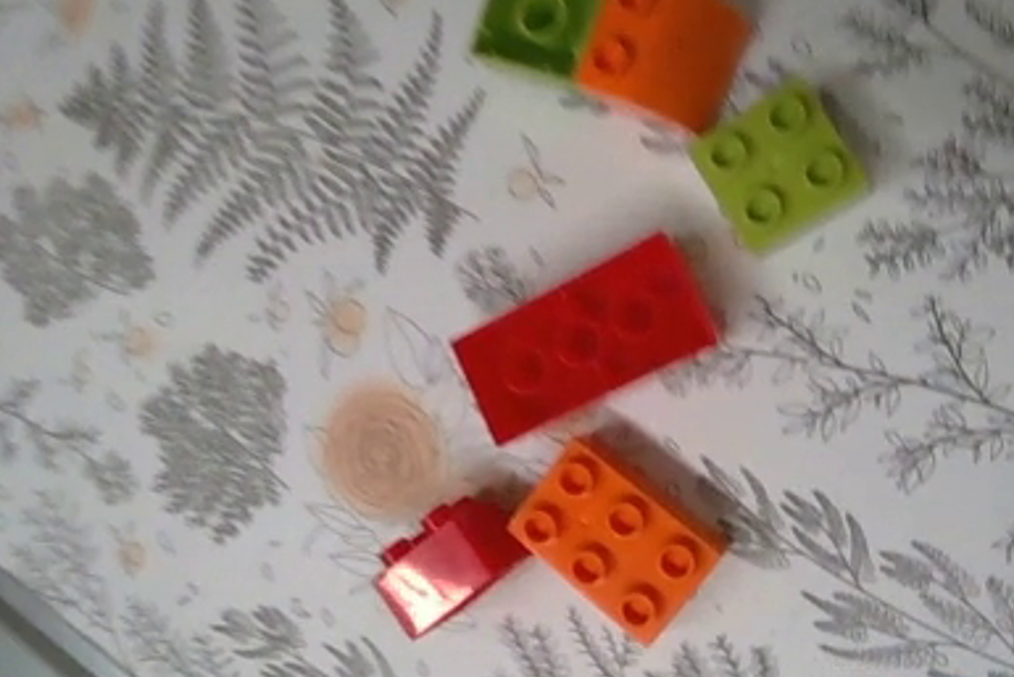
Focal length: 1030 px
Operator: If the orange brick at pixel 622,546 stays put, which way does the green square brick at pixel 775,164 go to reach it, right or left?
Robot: left
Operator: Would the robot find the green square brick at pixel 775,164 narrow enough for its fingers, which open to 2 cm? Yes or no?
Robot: No
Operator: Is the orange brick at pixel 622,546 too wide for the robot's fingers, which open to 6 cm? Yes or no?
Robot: No
